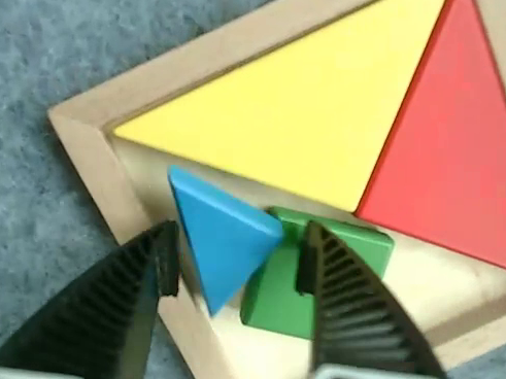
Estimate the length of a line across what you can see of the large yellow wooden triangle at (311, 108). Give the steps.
Physical size ≈ 4.7 cm
Edge pixels: (282, 46), (357, 203)
Apparent size = √((357 - 282)² + (203 - 46)²) = 174 px
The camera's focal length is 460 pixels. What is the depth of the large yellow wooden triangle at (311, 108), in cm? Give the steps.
Distance = focal length × physical size / apparent size = 460 × 4.7 / 174 = 12.4 cm
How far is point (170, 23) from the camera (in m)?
0.125
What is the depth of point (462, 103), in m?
0.124
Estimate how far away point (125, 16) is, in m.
0.124
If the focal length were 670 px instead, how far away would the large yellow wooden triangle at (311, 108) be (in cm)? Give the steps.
Distance = focal length × physical size / apparent size = 670 × 4.7 / 174 = 18.1 cm
